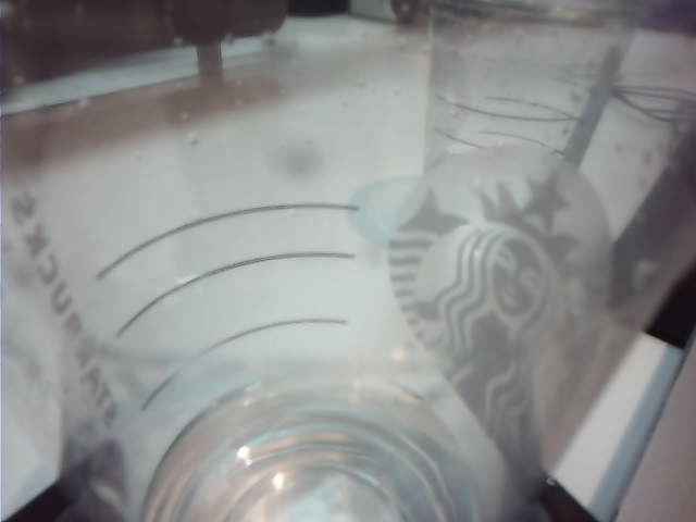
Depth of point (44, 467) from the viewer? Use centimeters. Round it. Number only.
15
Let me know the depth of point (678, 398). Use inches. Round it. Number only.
6
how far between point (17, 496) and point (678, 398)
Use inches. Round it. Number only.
8
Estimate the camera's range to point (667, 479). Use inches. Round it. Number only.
5
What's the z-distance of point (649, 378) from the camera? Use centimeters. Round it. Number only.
16
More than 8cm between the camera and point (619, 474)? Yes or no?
Yes
